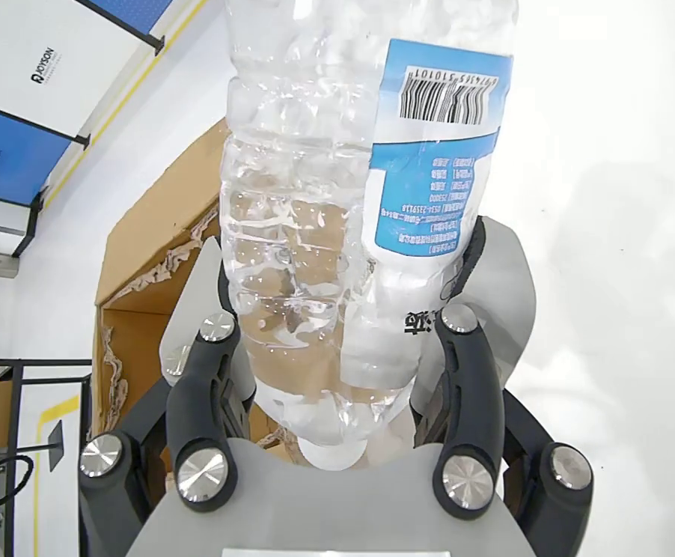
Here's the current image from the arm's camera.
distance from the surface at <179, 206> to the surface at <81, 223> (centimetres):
312
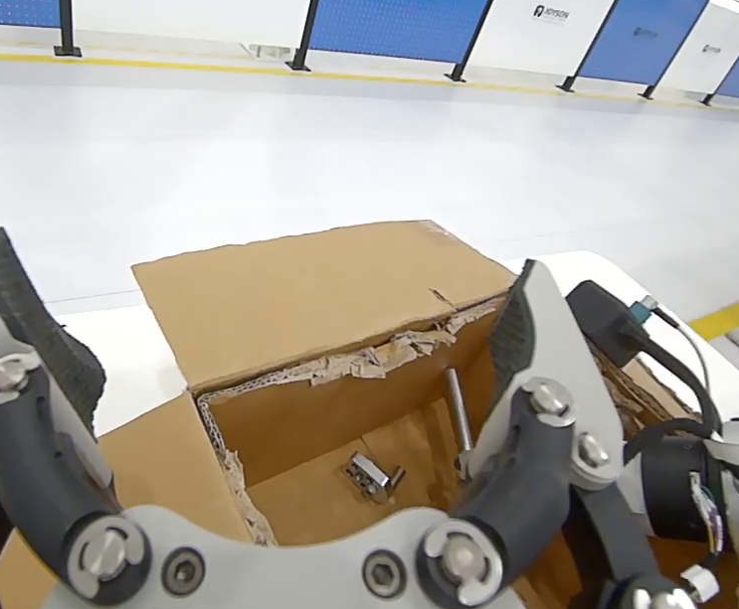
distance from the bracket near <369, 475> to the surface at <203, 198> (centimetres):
148
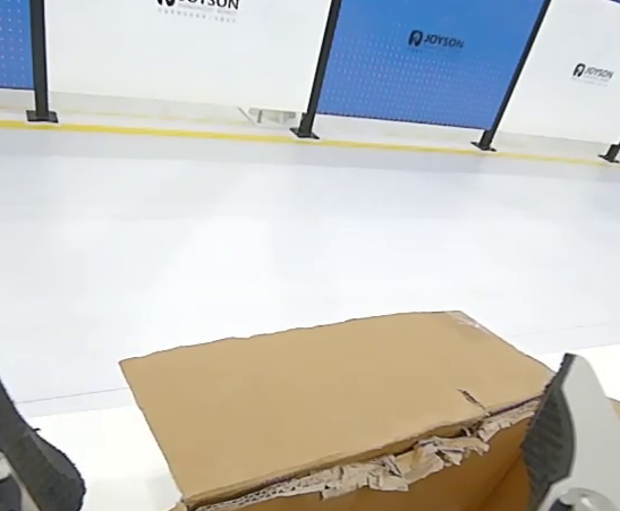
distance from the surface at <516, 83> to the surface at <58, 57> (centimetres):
287
